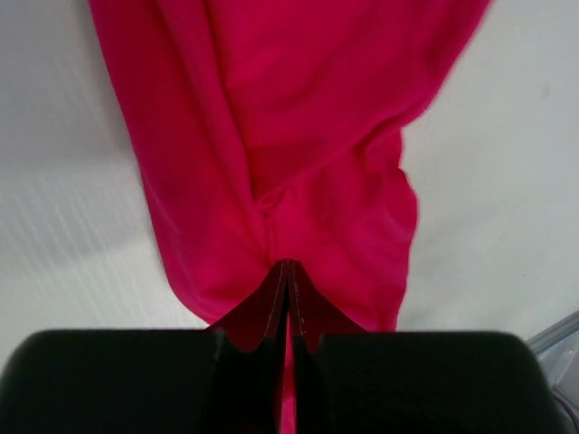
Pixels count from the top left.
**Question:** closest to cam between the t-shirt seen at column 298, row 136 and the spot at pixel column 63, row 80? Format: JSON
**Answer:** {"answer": "spot at pixel column 63, row 80"}

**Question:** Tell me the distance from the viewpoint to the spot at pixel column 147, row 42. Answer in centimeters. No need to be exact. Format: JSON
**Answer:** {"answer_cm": 14}

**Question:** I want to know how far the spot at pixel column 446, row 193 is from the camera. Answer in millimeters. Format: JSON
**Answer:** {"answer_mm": 282}

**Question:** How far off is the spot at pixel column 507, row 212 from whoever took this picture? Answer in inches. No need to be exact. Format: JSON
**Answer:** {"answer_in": 13}

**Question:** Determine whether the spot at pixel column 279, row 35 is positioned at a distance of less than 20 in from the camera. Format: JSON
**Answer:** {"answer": true}

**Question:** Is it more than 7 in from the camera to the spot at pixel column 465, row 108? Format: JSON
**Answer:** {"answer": true}

